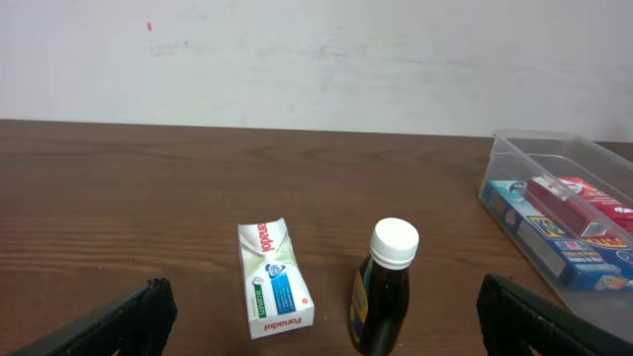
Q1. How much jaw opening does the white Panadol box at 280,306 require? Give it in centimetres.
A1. Somewhere near 5 cm.

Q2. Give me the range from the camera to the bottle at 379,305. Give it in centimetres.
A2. Depth: 22 cm.

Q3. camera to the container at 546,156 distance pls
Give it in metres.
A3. 0.43 m or so.

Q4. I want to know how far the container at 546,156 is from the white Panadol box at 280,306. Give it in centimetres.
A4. Best guess: 40 cm.

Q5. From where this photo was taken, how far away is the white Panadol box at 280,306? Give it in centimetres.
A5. About 25 cm from the camera.

